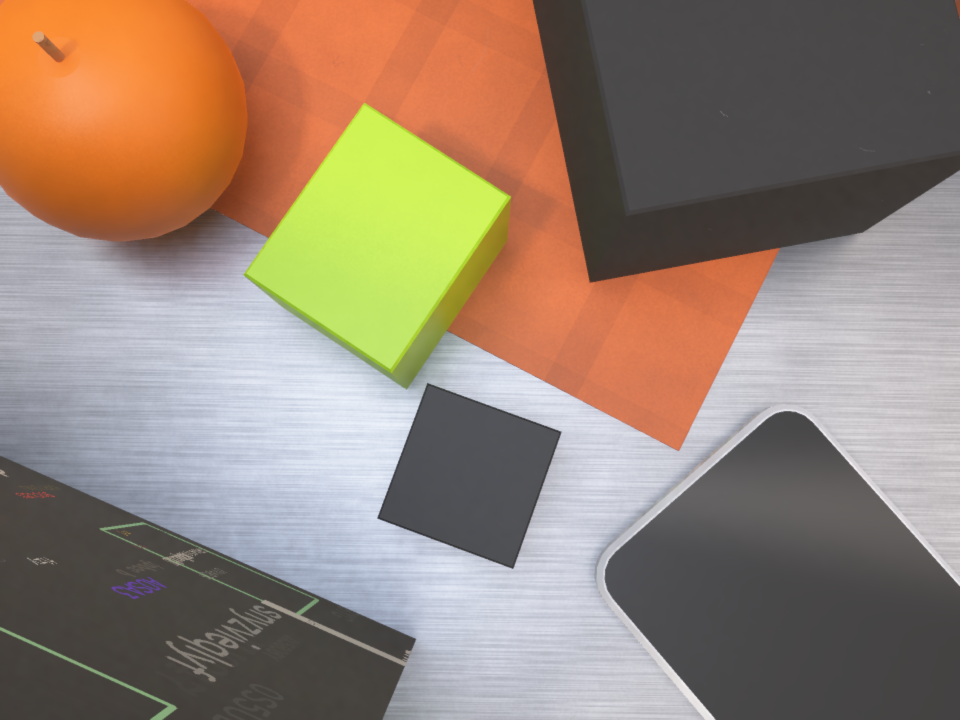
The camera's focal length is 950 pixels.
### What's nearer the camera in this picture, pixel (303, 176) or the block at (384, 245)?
The block at (384, 245).

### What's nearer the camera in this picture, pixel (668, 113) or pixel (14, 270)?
Pixel (668, 113).

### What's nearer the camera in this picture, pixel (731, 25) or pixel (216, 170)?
Pixel (731, 25).

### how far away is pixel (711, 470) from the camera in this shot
~25.9 centimeters.

